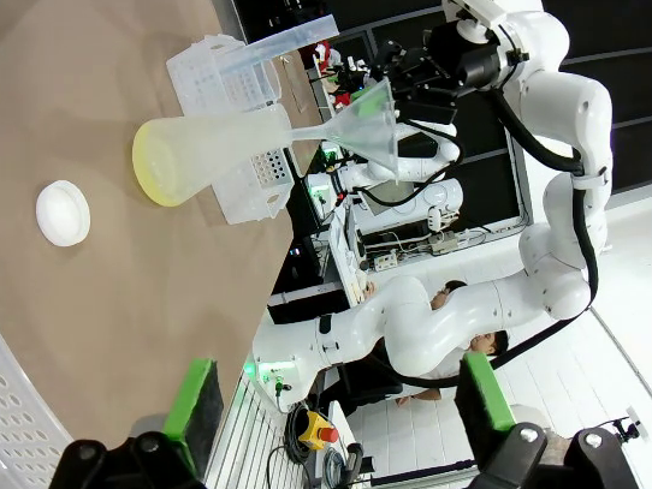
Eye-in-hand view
When the point at 584,173 and the point at 286,71 are compared by distance to the camera, the closer is the point at 584,173.
The point at 39,59 sits 30.4 centimetres from the camera.
The estimated depth of the point at 163,385 from the camera is 38.9 centimetres.
Of the point at 586,7 and the point at 138,95, the one farther from the camera is the point at 586,7.
Relative to the camera, the point at 194,415 sits at a depth of 11.3 centimetres.
The direct distance between the point at 584,173 and the point at 586,7 works out to 421.0 centimetres.
